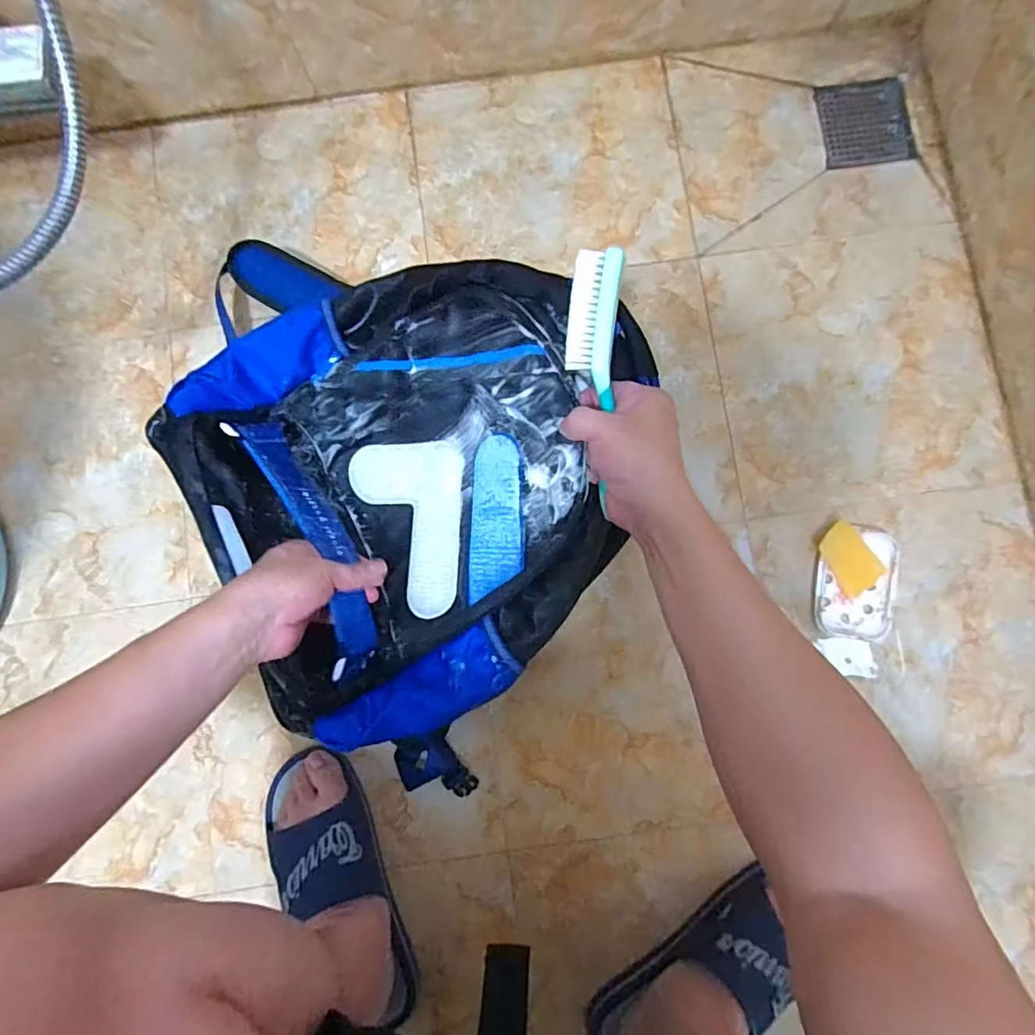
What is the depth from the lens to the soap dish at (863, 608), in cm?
57.4
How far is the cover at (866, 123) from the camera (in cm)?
62.8
